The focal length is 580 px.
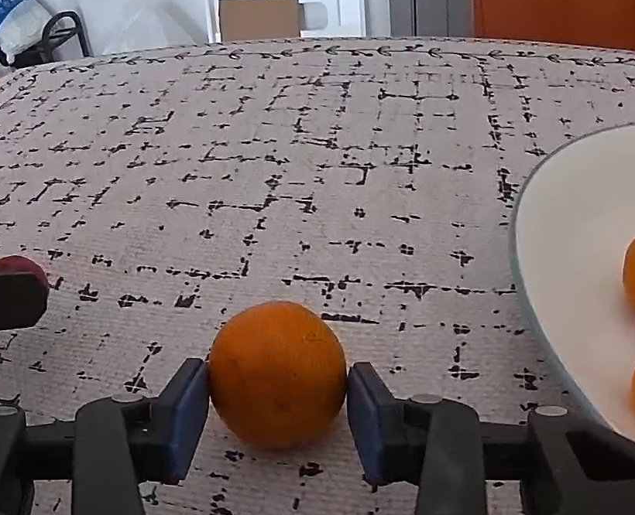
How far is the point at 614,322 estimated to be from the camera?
0.621 feet

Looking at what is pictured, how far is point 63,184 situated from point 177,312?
0.135m

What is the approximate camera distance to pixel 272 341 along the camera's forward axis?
0.139m

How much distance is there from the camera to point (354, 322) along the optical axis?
0.211 meters

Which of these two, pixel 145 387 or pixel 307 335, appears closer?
pixel 307 335

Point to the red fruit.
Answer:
(19, 264)

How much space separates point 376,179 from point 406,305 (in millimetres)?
81

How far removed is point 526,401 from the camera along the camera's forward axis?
174 millimetres

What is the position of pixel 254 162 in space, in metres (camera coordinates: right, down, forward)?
(-0.032, -0.049, 0.296)

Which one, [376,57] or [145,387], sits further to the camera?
[376,57]

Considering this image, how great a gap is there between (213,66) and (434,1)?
1.299 meters

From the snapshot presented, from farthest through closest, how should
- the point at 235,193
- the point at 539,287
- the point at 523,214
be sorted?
the point at 235,193 > the point at 523,214 > the point at 539,287

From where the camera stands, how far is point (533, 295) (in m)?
0.161

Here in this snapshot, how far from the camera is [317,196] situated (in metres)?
0.266

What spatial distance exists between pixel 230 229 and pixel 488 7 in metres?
0.453

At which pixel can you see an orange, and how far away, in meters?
(277, 382), 0.136 meters

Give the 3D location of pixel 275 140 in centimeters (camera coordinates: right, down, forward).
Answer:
(-2.3, -6.4, 31.2)

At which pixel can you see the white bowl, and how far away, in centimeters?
(560, 219), 20.1 centimeters

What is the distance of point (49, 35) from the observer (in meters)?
1.641

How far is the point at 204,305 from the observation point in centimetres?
22.3
